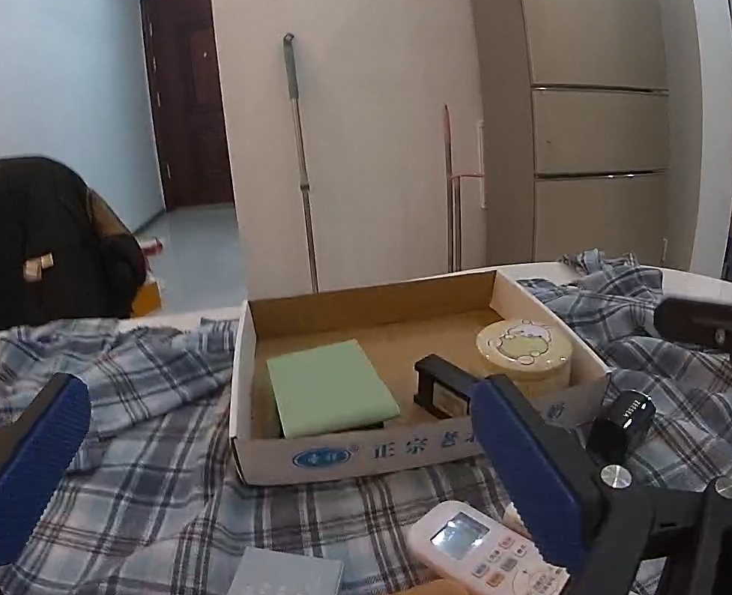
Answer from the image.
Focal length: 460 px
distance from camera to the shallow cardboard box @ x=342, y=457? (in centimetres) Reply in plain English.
The shallow cardboard box @ x=342, y=457 appears at a camera distance of 25.0 cm.

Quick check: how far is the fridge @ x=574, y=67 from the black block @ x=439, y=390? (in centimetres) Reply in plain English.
Measured point to point, the fridge @ x=574, y=67 and the black block @ x=439, y=390 are 118.1 cm apart.

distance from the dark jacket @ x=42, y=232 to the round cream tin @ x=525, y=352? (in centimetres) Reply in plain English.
A straight line from the dark jacket @ x=42, y=232 to the round cream tin @ x=525, y=352 would be 136.4 cm long.

